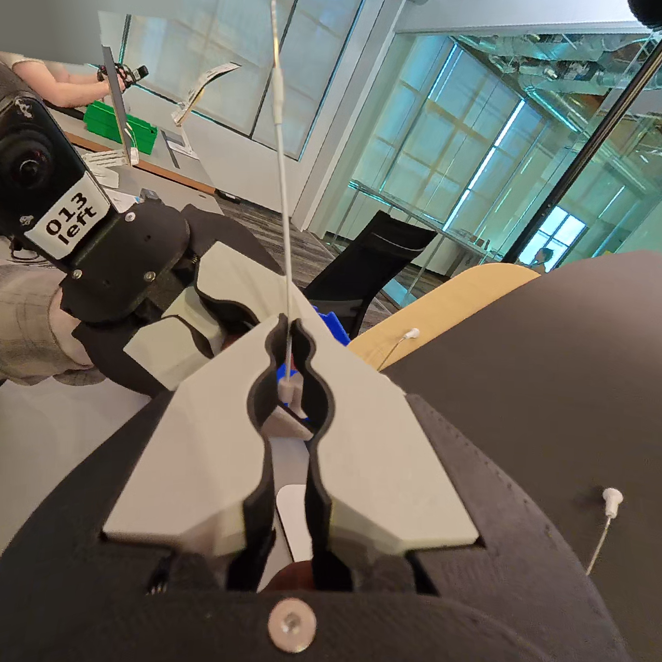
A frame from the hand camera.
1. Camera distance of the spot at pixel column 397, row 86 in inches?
206.3
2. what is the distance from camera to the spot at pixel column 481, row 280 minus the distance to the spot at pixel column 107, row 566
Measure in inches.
15.6
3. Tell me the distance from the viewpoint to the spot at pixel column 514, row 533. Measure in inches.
2.6
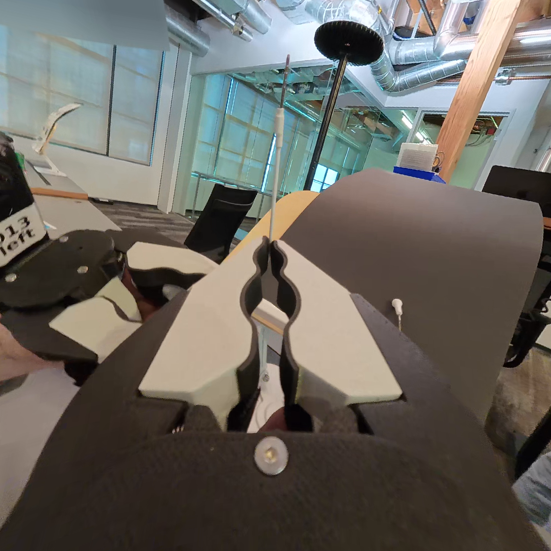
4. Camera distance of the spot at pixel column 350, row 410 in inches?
2.4
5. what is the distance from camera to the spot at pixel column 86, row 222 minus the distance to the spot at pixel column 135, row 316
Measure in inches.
40.5
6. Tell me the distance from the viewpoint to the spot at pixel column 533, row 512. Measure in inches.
29.8
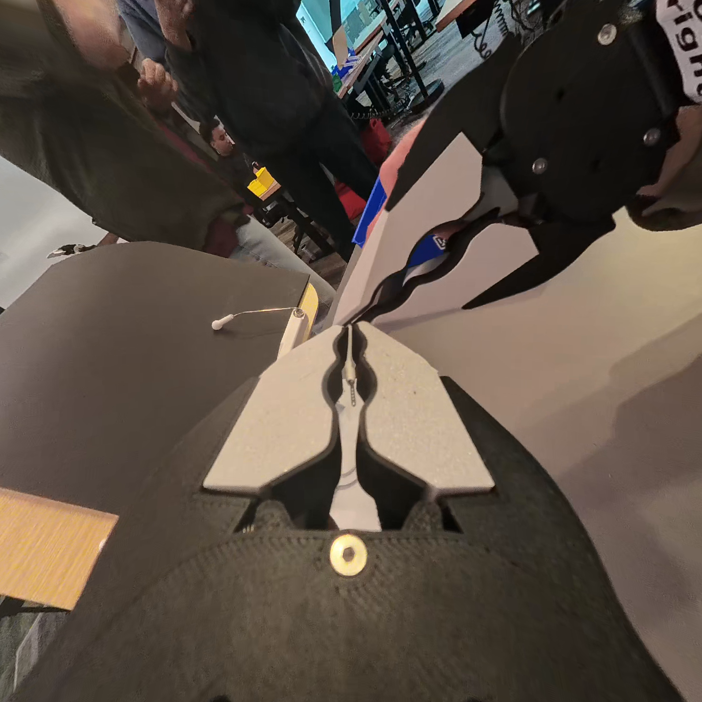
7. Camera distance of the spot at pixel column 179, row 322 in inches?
12.7
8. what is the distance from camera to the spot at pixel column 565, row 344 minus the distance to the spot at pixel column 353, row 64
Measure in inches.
-102.0
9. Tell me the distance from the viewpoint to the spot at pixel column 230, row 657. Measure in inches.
1.5
